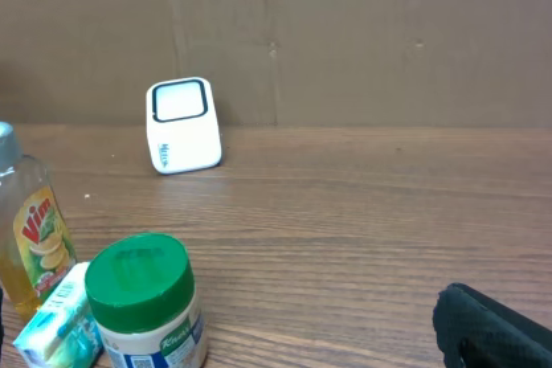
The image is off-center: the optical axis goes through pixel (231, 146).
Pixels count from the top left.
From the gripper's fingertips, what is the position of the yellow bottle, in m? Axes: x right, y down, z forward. -0.153, 0.009, 0.210
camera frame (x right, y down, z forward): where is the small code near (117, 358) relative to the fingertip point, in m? -0.071, 0.097, 0.172
